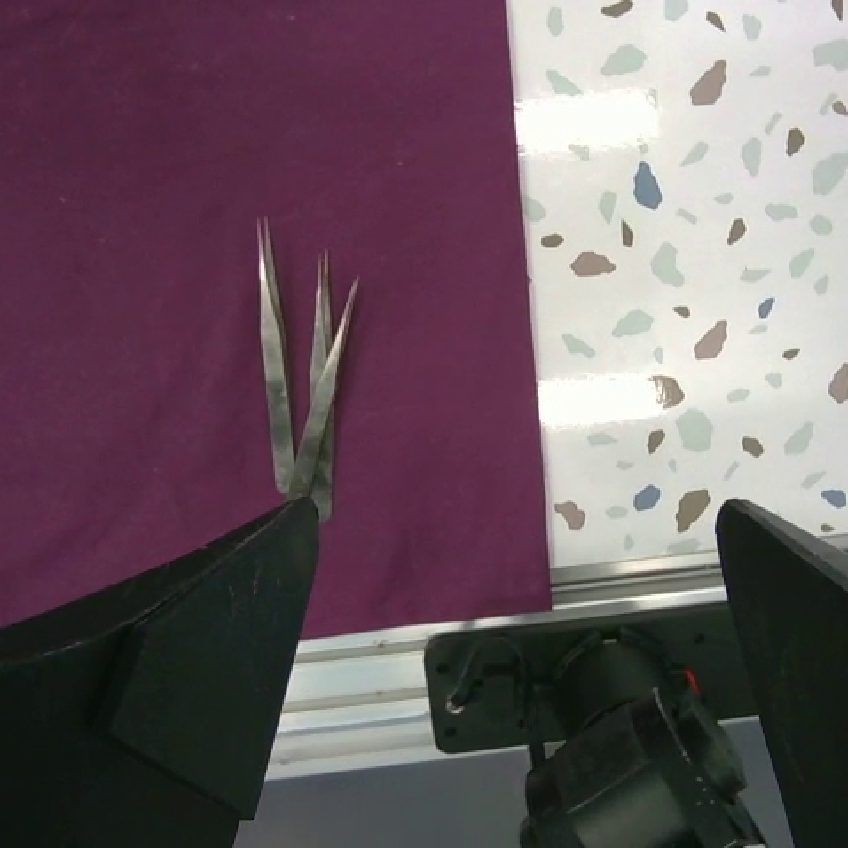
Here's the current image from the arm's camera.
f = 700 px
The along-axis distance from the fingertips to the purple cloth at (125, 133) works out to 21 cm.
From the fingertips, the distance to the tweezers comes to 22 cm.
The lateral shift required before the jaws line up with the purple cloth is 17 cm left.
